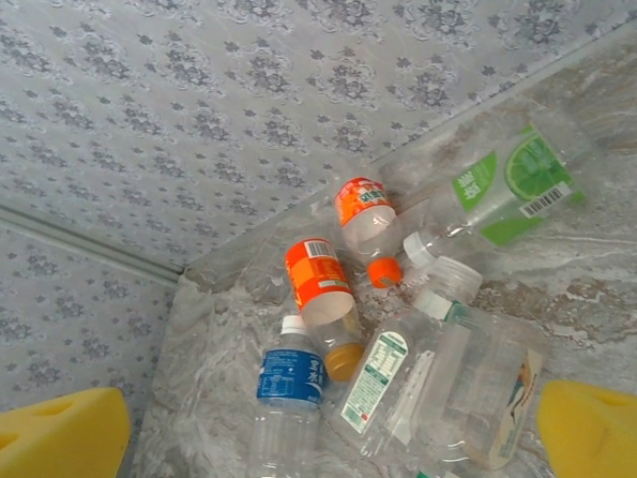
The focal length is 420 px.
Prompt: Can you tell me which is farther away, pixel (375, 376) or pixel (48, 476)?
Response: pixel (375, 376)

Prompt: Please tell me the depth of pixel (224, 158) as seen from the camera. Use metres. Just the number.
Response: 0.574

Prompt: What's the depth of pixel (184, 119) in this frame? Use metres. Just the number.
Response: 0.516

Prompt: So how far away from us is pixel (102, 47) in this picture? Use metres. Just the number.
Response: 0.437

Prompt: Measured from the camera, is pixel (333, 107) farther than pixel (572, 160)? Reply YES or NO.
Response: YES

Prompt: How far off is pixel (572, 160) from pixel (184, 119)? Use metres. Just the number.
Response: 0.422

